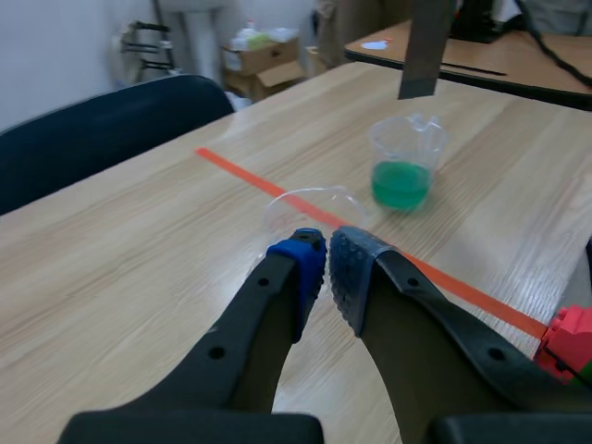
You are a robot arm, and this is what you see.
> If the right half of the photo were blacked out, could you still see the cup?
No
> Sweeping your gaze up the frame from its lower edge, which would you notice first, the cup or the strip?
The strip
